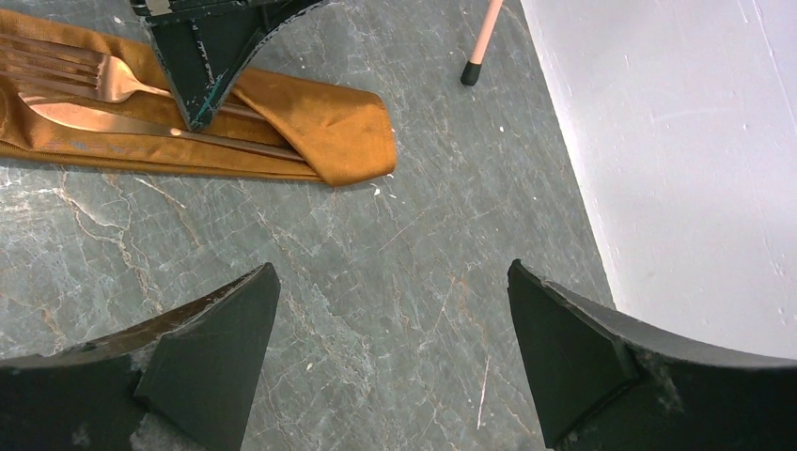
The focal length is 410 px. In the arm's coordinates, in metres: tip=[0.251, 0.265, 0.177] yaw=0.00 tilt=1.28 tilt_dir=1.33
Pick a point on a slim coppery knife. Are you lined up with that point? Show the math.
Slim coppery knife: at (75, 116)
Where the gripper would land if it went straight down: (243, 310)
Gap right in the image ≈ -0.111 m
Gap up in the image ≈ 0.100 m
Image right, in the arm's axes = (cos(yaw), sin(yaw)) = (cos(0.00), sin(0.00)) = (1.000, 0.000)
Image up, in the arm's axes = (-sin(yaw), cos(yaw)) = (0.000, 1.000)
Move = gap right × image right + gap up × image up = -0.111 × (1.000, 0.000) + 0.100 × (0.000, 1.000) = (-0.111, 0.100) m
New position = tip + move = (0.251, 0.265) + (-0.111, 0.100) = (0.140, 0.365) m
Length of the move = √((-0.111)² + 0.100²) = 0.149 m
Lined up (within 0.02 m)? 0.149 ≥ 0.02, so no
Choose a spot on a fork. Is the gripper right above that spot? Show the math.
Fork: at (109, 80)
Where the gripper would land if it went straight down: (243, 310)
Gap right in the image ≈ -0.100 m
Gap up in the image ≈ 0.127 m
Image right, in the arm's axes = (cos(yaw), sin(yaw)) = (cos(0.00), sin(0.00)) = (1.000, 0.000)
Image up, in the arm's axes = (-sin(yaw), cos(yaw)) = (0.000, 1.000)
Move = gap right × image right + gap up × image up = -0.100 × (1.000, 0.000) + 0.127 × (0.000, 1.000) = (-0.100, 0.127) m
New position = tip + move = (0.251, 0.265) + (-0.100, 0.127) = (0.151, 0.392) m
Length of the move = √((-0.100)² + 0.127²) = 0.162 m
Lined up (within 0.02 m)? 0.162 ≥ 0.02, so no
